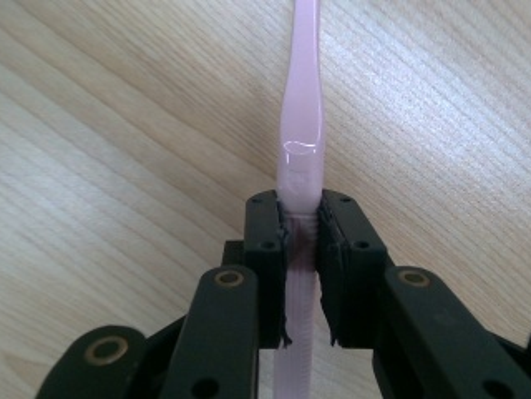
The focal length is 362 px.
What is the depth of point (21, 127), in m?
0.135
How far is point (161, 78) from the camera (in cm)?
12.7
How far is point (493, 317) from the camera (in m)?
0.138
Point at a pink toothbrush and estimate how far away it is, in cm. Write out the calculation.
Position in the image: (301, 125)
Edge pixels: (279, 198), (319, 200)
Span in pixels = sqrt((319 - 279)**2 + (200 - 198)**2) = 40 px
Actual span ~ 1.1 cm
Distance from the camera = focal length * actual span / span in pixels = 362 * 1.1 / 40 = 10.0 cm
